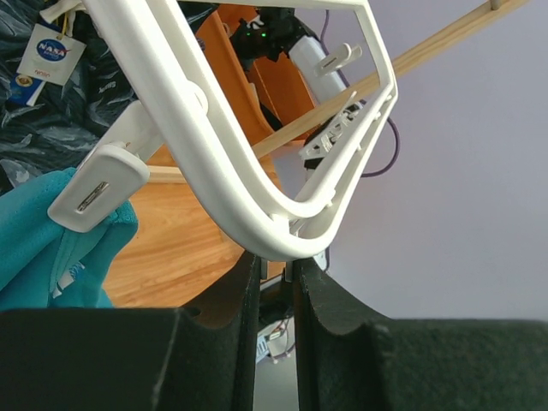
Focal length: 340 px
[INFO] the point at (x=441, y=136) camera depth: 74 cm
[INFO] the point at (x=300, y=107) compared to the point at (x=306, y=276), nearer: the point at (x=306, y=276)
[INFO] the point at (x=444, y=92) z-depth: 72 cm
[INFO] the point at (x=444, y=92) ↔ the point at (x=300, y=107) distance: 34 cm
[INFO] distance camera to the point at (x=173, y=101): 8 cm
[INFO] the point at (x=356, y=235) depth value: 88 cm
